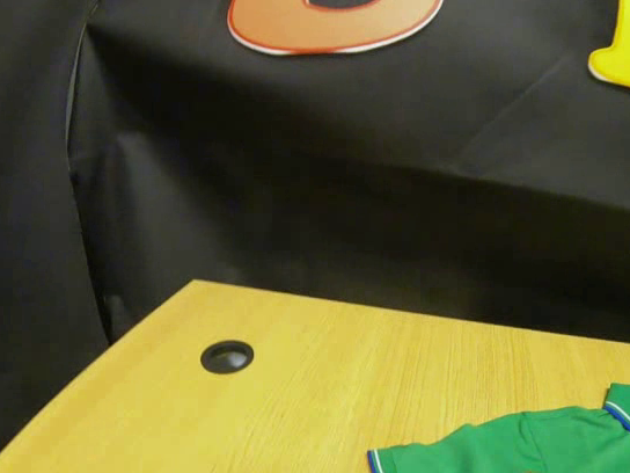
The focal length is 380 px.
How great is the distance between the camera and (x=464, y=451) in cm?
20.0

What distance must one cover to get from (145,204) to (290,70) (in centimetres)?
26.7

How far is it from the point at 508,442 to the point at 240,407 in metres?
0.21

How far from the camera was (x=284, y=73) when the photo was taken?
0.36 metres

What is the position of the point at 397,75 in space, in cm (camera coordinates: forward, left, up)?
(32.9, -6.8, 18.2)

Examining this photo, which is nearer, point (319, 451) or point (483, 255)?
point (319, 451)

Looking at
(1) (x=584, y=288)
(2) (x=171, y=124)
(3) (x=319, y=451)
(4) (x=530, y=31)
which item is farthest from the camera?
(2) (x=171, y=124)

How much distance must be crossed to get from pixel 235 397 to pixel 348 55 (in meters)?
0.37

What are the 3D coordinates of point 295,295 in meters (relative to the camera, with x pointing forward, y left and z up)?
(0.457, 0.025, -0.081)

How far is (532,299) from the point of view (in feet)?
1.17

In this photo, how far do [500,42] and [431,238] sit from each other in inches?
9.71

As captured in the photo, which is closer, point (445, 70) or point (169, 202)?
point (445, 70)

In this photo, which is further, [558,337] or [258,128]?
[258,128]

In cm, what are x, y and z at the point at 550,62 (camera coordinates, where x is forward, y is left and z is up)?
(27.2, -20.4, 20.8)

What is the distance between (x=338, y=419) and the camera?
244 mm

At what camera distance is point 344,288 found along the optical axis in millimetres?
432

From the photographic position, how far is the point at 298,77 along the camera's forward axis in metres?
0.36

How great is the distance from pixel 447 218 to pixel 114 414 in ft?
1.24

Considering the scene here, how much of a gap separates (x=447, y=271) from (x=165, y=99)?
1.372ft

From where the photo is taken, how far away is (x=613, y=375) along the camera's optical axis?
24.5 cm

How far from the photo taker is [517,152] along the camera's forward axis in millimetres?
313

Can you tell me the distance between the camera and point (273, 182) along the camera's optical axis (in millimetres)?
411

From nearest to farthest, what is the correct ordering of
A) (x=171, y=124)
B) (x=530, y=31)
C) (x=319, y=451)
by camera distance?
(x=319, y=451) < (x=530, y=31) < (x=171, y=124)
